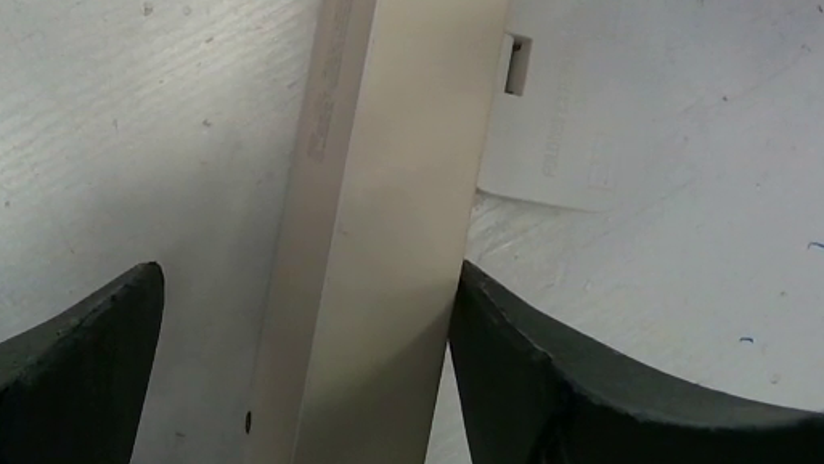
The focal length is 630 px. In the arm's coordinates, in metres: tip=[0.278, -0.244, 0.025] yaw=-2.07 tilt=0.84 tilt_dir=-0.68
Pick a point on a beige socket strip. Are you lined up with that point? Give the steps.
Beige socket strip: pixel (395, 114)
Spot straight below the gripper: (305, 270)
Offset right in the image ≈ 0.012 m
Offset up in the image ≈ 0.035 m
Image right, in the arm's axes = (cos(yaw), sin(yaw)) = (cos(-2.07), sin(-2.07)) = (-0.479, -0.878)
Image up, in the arm's axes = (-sin(yaw), cos(yaw)) = (0.878, -0.479)
Move = offset right · image right + offset up · image up = 0.012 · (-0.479, -0.878) + 0.035 · (0.878, -0.479) = (0.025, -0.027) m
Target = tip + move = (0.278, -0.244) + (0.025, -0.027) = (0.303, -0.271) m
Length of the move = √(0.025² + (-0.027)²) = 0.037 m
Lined up (within 0.02 m)? 0.037 ≥ 0.02, so no
